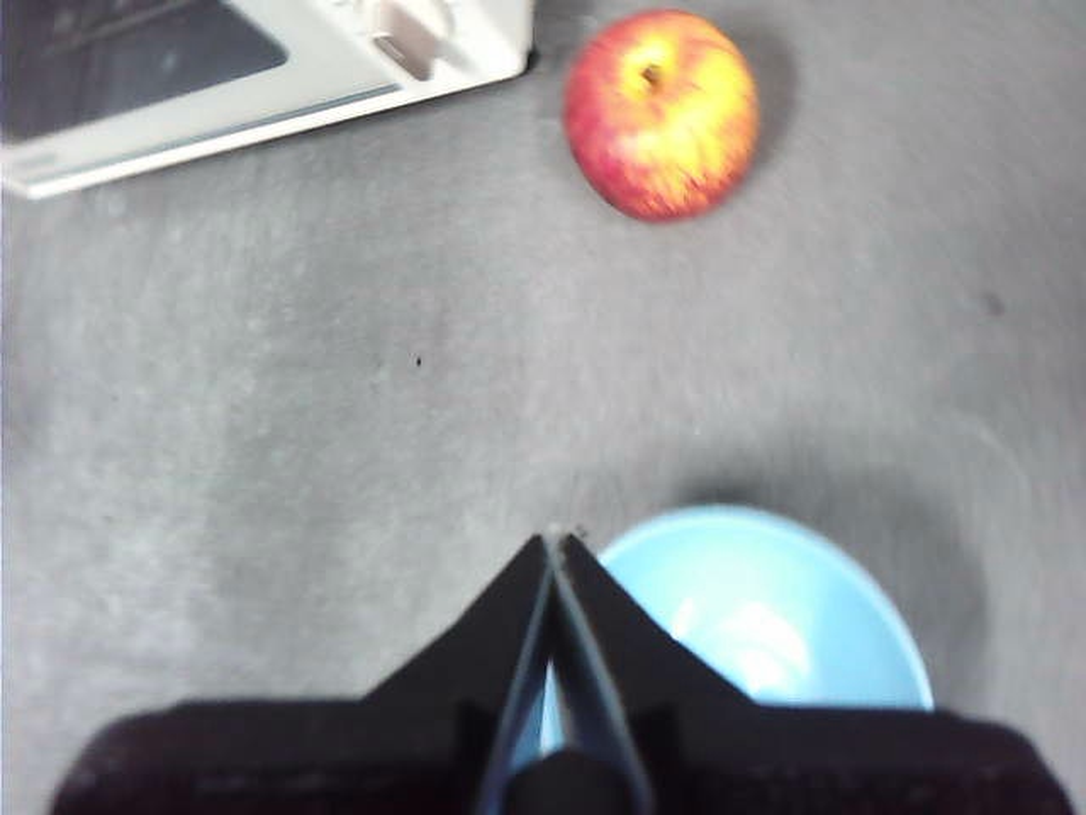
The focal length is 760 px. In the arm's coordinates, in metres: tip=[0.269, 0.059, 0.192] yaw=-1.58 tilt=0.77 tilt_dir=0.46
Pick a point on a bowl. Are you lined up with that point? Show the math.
Bowl: at (766, 615)
Spot straight below the gripper: (733, 603)
Gap right in the image: about 0.011 m
Gap up in the image: about -0.004 m
Image right, in the arm's axes = (cos(yaw), sin(yaw)) = (cos(-1.58), sin(-1.58)) = (-0.009, -1.000)
Image up, in the arm's axes = (-sin(yaw), cos(yaw)) = (1.000, -0.009)
Move = gap right * image right + gap up * image up = 0.011 * (-0.009, -1.000) + (-0.004) * (1.000, -0.009) = (-0.004, -0.011) m
Goal = tip + move = (0.269, 0.059) + (-0.004, -0.011) = (0.265, 0.048) m
Length of the move = sqrt((-0.004)^2 + (-0.011)^2) = 0.012 m
Lined up (within 0.02 m)? 0.012 < 0.02, so yes
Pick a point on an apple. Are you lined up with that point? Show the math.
Apple: at (659, 112)
Spot straight below the gripper: (733, 603)
Gap right in the image: about -0.008 m
Gap up in the image: about 0.174 m
Image right, in the arm's axes = (cos(yaw), sin(yaw)) = (cos(-1.58), sin(-1.58)) = (-0.009, -1.000)
Image up, in the arm's axes = (-sin(yaw), cos(yaw)) = (1.000, -0.009)
Move = gap right * image right + gap up * image up = -0.008 * (-0.009, -1.000) + 0.174 * (1.000, -0.009) = (0.174, 0.006) m
Goal = tip + move = (0.269, 0.059) + (0.174, 0.006) = (0.443, 0.065) m
Length of the move = sqrt(0.174^2 + 0.006^2) = 0.174 m
Lined up (within 0.02 m)? 0.174 >= 0.02, so no
